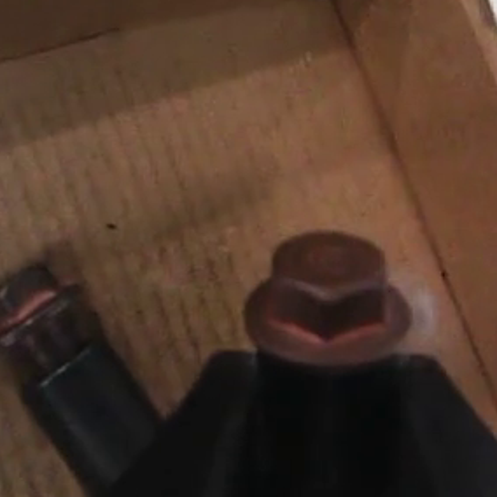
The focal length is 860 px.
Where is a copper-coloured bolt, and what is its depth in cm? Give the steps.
Pixel: (326, 308)
Opposite edges: (328, 231), (328, 364)
Size in the image = 364 - 231 = 133 px
Actual size: about 1.6 cm
Distance from the camera = focal length * actual size / size in the image = 860 * 1.6 / 133 = 10.3 cm
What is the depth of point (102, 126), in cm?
17.0
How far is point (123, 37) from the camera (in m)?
0.174
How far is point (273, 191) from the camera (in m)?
0.179
